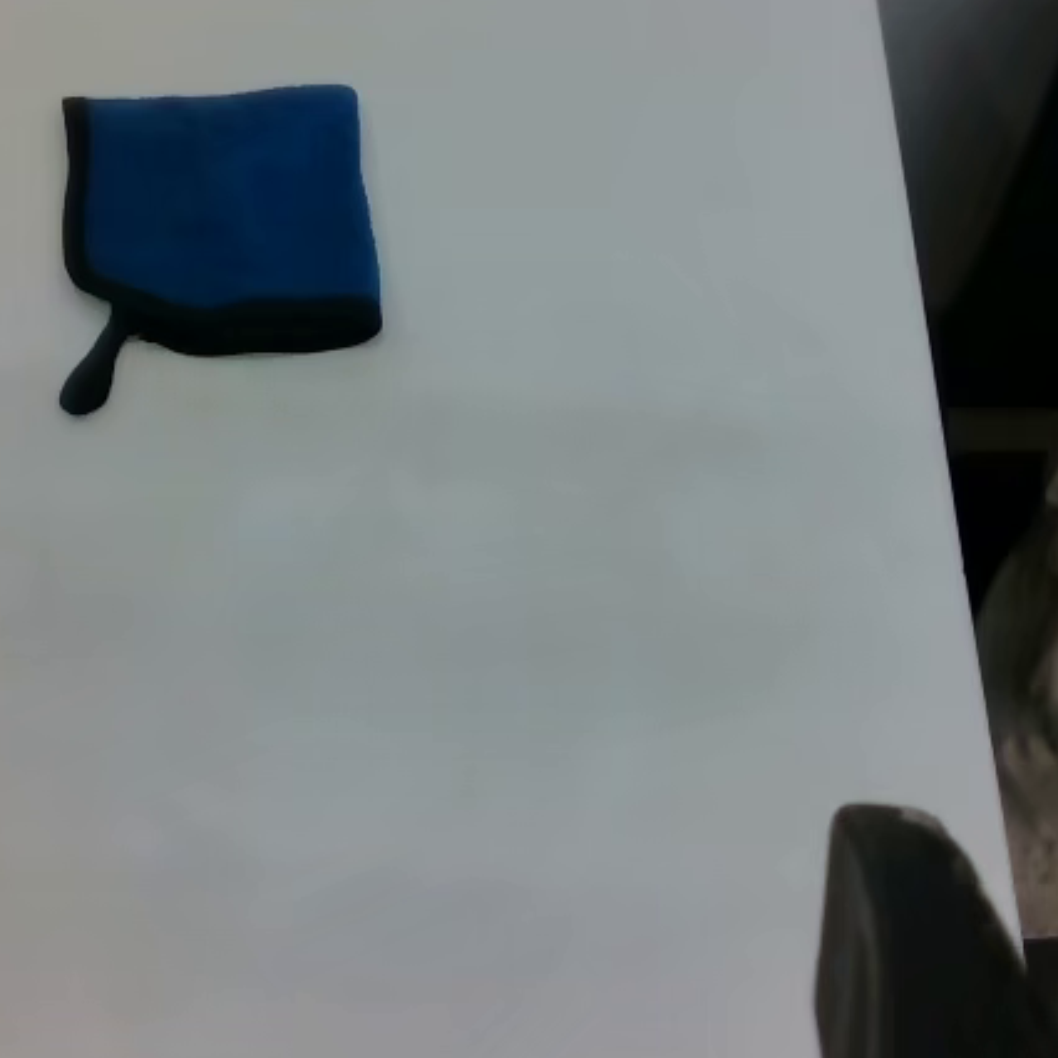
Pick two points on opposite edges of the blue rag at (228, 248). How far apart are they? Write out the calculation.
Actual size ≈ 11.3 cm
Edges: (65, 256), (373, 241)
Apparent size = √((373 - 65)² + (256 - 241)²) = 308 px
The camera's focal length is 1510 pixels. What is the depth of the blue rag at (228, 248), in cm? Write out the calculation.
Distance from the camera = focal length · actual size / apparent size = 1510 · 11.3 / 308 = 55.4 cm
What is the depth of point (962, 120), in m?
0.968
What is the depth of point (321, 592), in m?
0.503
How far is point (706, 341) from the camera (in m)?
0.561
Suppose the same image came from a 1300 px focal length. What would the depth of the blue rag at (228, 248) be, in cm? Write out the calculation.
Distance from the camera = focal length · actual size / apparent size = 1300 · 11.3 / 308 = 47.7 cm
